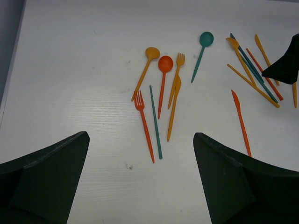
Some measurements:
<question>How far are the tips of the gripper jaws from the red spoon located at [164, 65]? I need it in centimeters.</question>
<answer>36.8 cm</answer>
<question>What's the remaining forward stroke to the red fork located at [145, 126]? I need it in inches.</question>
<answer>6.8 in</answer>
